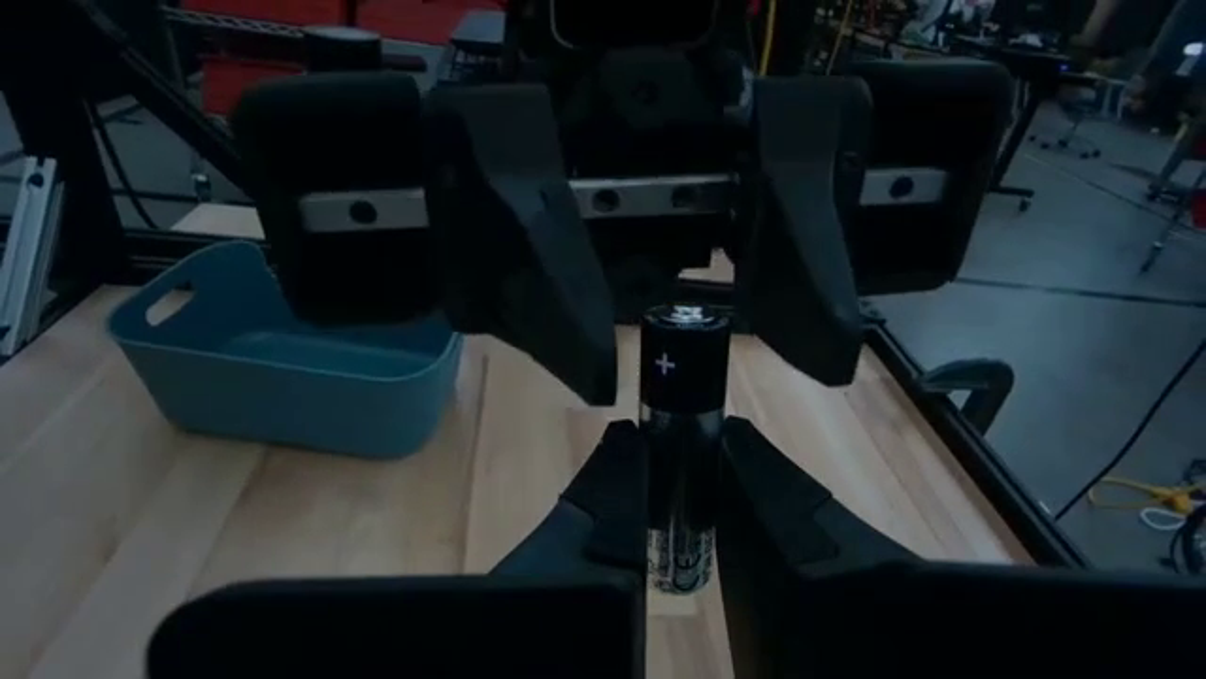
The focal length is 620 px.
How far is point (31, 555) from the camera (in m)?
0.318
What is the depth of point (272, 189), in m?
0.140
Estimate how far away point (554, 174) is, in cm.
12.7
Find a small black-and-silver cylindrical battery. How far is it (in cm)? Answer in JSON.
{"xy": [684, 329], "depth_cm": 9.3}
